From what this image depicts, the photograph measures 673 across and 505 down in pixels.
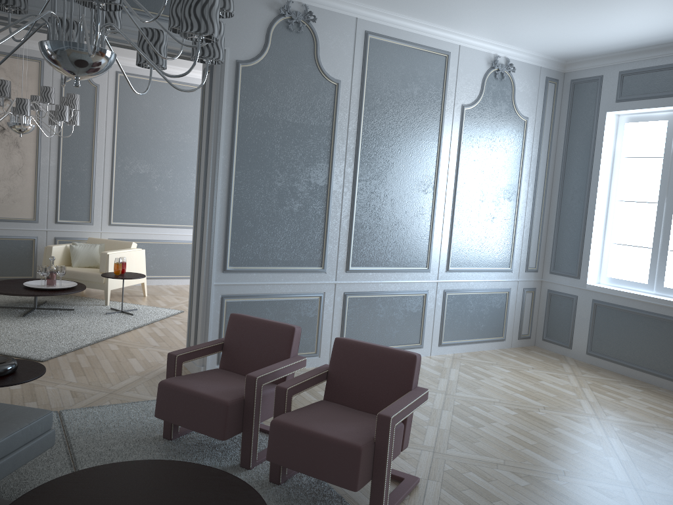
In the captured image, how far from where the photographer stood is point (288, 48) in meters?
4.10

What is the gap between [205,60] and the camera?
2.12 metres

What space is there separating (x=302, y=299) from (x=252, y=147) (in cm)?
118

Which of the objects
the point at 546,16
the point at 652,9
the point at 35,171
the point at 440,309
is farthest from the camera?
the point at 35,171

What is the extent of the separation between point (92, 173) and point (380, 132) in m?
3.98

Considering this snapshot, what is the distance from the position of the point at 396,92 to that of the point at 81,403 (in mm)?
3136

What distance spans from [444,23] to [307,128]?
144cm

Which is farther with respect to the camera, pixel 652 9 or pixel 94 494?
pixel 652 9

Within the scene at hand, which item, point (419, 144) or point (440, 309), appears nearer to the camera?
point (419, 144)

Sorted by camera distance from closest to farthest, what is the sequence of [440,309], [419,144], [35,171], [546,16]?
[546,16], [419,144], [440,309], [35,171]

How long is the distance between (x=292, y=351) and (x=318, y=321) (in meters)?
1.40

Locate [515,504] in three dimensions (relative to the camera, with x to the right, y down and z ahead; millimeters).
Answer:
(820, 1197, 2668)

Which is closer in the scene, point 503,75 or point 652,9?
point 652,9

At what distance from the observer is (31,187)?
21.7 feet

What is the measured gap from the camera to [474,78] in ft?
16.4

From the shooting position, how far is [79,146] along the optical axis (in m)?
6.81

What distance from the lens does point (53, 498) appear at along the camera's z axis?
1.98m

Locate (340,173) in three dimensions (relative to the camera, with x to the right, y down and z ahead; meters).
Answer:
(0.03, -0.52, 4.43)

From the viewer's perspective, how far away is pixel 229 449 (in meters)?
2.96

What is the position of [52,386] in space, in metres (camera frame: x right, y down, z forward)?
(-1.79, 0.91, 3.67)

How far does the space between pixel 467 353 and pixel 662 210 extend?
6.70 feet

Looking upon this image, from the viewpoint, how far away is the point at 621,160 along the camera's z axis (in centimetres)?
523

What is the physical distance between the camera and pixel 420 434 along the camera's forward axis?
338 cm
